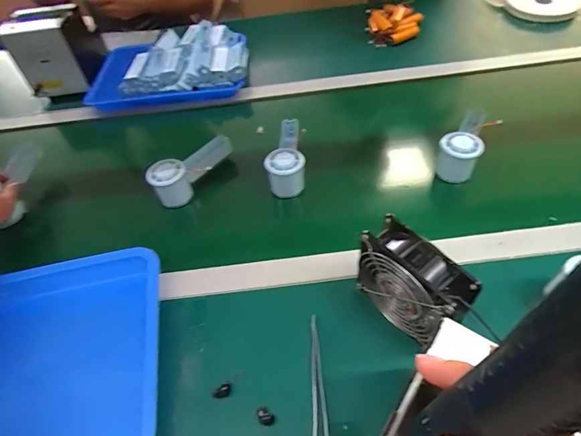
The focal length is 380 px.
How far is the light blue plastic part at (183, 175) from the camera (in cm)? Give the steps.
Opposite edges: (148, 183), (232, 146)
Real span ~ 15.0 cm
Span in the image = sqrt((232 - 148)**2 + (183 - 146)**2) = 92 px
Distance = focal length * real span / span in the image = 380 * 15.0 / 92 = 62.0 cm
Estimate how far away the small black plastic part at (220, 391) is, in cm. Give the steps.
Opposite edges: (213, 397), (231, 383)
Real span ~ 2.5 cm
Span in the image = sqrt((231 - 213)**2 + (397 - 383)**2) = 23 px
Distance = focal length * real span / span in the image = 380 * 2.5 / 23 = 41.3 cm
